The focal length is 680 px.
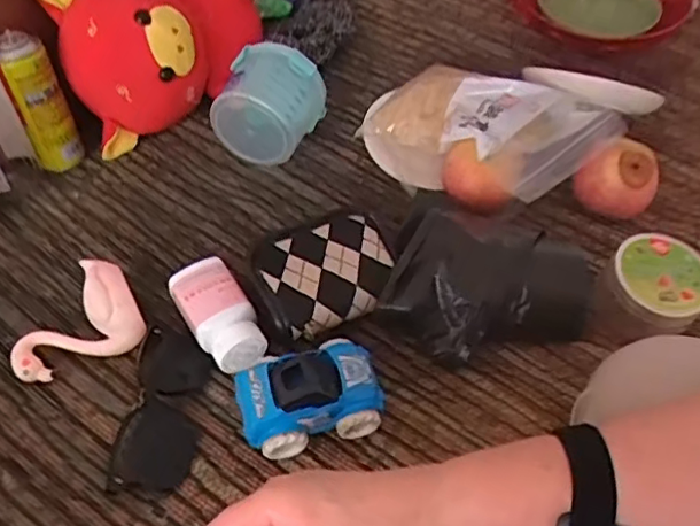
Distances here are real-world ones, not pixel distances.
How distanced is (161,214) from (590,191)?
418mm

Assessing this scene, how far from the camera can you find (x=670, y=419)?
0.36m

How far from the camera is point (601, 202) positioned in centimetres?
66.9

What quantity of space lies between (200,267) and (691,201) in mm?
492

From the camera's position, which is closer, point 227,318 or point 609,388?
point 609,388

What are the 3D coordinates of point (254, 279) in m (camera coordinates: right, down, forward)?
(-0.078, 0.014, 0.557)

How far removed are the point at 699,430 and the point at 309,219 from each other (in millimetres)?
403

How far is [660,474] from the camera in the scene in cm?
35.1

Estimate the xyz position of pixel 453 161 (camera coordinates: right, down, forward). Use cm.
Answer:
(9.8, -9.5, 64.2)

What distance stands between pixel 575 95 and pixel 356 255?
0.28m

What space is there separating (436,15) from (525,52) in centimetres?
11.6

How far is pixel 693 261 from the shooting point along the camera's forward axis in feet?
1.93

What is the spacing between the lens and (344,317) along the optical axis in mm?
568

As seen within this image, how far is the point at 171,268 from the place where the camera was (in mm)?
621

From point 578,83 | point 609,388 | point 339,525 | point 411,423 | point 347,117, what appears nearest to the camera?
point 339,525

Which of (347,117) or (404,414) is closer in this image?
(404,414)

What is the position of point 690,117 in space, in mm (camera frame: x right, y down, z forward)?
(380, -162, 764)

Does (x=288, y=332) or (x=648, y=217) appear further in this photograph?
(x=648, y=217)

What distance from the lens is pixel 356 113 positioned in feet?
2.51

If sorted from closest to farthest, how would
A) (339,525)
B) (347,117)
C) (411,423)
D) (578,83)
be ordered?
(339,525) < (411,423) < (578,83) < (347,117)

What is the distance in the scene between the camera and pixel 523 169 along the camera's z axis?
2.130ft

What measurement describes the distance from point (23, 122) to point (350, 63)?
35.7cm

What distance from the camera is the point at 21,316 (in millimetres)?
586
